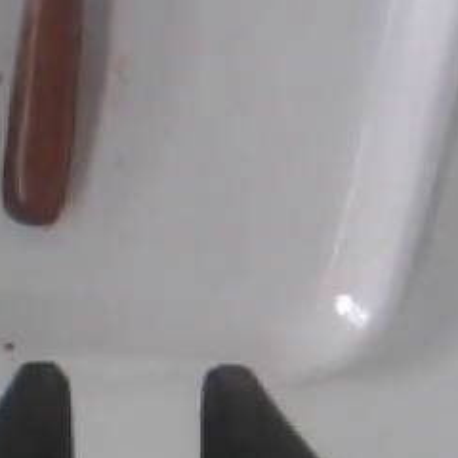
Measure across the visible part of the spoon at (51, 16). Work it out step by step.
Physical span ~ 1.3 cm
Edges: (23, 14), (80, 20)
Apparent span = sqrt((80 - 23)**2 + (20 - 14)**2) = 57 px
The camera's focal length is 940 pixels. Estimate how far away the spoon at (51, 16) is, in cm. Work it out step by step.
Depth = focal length * physical span / apparent span = 940 * 1.3 / 57 = 21.4 cm
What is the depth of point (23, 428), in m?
0.099
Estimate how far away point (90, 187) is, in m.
0.230
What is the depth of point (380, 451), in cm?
25.5
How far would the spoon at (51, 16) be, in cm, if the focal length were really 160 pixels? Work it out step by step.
Depth = focal length * physical span / apparent span = 160 * 1.3 / 57 = 3.6 cm
